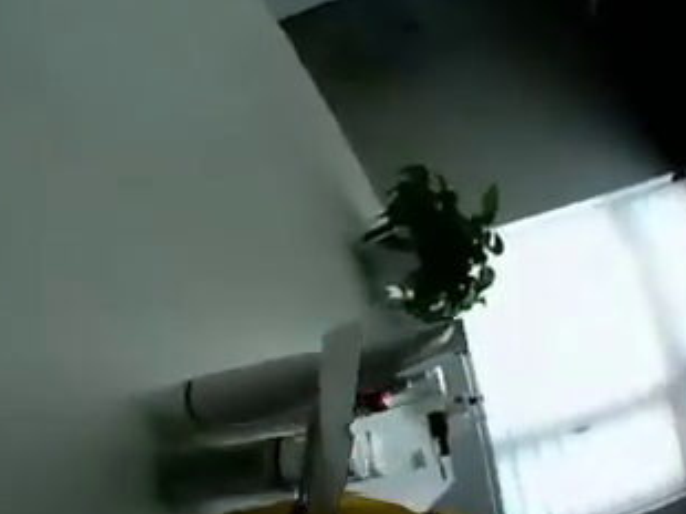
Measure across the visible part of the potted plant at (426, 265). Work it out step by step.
Real span: about 32.2 cm
Opposite edges: (411, 314), (450, 190)
Span in pixels = sqrt((450 - 411)^2 + (314 - 190)^2) = 130 px
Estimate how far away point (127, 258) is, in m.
0.295
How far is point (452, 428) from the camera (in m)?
1.641
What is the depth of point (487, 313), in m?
2.476
